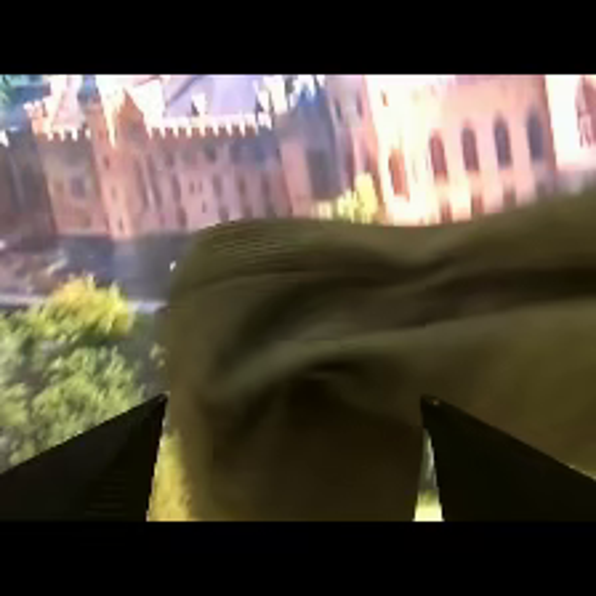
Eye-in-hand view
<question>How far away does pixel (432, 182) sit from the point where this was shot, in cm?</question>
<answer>28.3 cm.</answer>
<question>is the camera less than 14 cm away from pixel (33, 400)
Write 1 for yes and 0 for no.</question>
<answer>0</answer>
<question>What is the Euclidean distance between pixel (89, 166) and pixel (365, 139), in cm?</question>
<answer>13.0 cm.</answer>
